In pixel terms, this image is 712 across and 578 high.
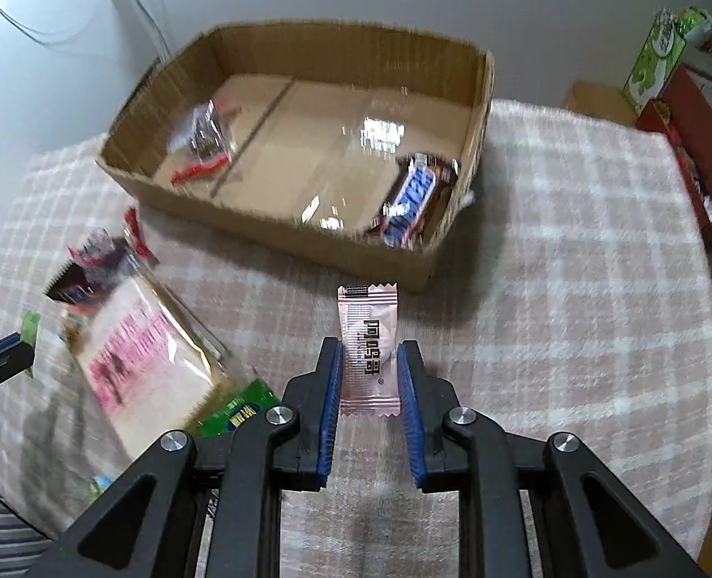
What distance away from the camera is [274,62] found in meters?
0.253

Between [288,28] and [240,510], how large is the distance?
303mm

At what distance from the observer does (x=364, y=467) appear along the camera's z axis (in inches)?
6.57

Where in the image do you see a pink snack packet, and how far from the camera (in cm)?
(368, 351), 12.6 cm

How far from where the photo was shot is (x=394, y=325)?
126 millimetres

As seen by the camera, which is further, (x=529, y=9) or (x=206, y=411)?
(x=529, y=9)

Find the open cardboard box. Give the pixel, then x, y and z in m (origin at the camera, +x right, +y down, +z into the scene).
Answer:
[274, 225], at (-0.039, -0.030, 0.160)

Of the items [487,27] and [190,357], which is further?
[487,27]

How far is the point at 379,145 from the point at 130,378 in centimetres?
21.8

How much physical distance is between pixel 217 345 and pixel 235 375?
0.023 metres

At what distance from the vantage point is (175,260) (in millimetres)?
225

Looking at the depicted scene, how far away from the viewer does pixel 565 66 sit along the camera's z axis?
52.3 centimetres

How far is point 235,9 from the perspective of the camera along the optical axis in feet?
1.580

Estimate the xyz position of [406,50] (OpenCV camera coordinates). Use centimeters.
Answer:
(3.6, -17.3, 20.6)

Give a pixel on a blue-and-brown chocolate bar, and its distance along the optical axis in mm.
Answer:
(414, 200), 186 mm

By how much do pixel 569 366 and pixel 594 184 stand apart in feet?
0.454

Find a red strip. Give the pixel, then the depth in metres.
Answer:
(201,169), 0.225 metres

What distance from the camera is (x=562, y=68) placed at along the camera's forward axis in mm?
530

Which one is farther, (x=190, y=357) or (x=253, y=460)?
(x=190, y=357)

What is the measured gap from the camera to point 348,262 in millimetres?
181

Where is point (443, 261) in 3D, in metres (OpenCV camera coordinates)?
(0.052, -0.016, 0.200)
